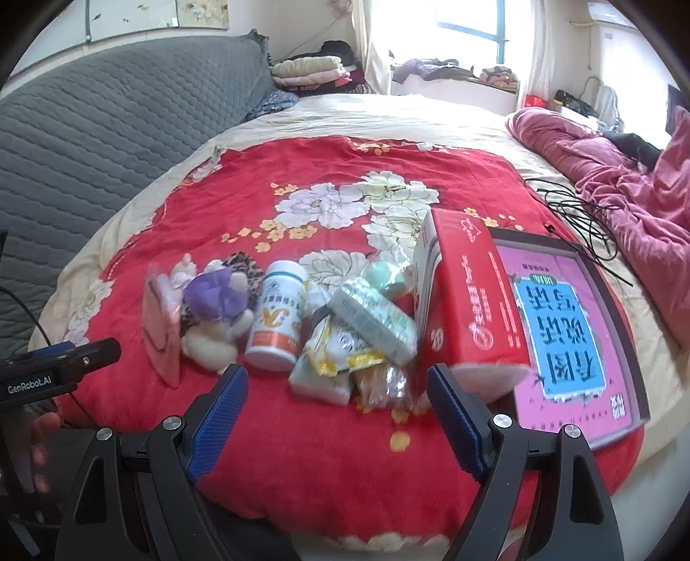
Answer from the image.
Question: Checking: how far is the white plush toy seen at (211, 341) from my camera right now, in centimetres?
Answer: 23.0 cm

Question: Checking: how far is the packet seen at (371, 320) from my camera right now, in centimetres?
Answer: 19.5 cm

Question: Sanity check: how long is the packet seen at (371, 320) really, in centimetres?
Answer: 7.6 cm

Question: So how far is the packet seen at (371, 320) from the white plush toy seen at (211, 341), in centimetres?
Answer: 15.2 cm

